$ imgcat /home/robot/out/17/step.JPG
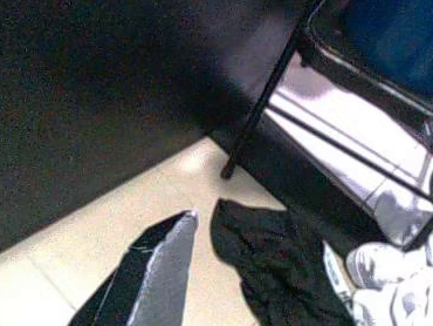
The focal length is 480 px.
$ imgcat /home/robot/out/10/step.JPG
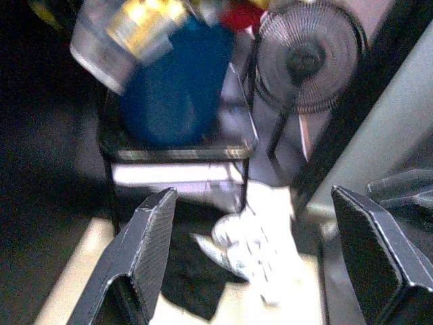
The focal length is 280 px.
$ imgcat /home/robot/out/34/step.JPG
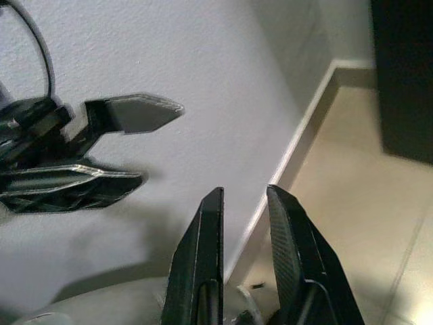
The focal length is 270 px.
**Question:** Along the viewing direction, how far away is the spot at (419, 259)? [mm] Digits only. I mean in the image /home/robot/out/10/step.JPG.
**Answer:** 70

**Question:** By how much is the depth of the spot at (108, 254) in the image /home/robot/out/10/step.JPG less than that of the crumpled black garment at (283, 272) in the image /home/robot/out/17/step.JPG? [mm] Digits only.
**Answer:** 753

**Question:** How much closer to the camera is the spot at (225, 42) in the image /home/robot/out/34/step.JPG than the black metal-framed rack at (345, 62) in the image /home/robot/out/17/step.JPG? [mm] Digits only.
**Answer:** 102

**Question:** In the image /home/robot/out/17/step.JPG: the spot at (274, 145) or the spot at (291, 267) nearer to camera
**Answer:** spot at (291, 267)

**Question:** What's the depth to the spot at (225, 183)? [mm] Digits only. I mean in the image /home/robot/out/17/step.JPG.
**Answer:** 943

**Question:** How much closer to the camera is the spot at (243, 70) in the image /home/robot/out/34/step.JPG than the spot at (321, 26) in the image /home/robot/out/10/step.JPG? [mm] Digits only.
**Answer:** 170

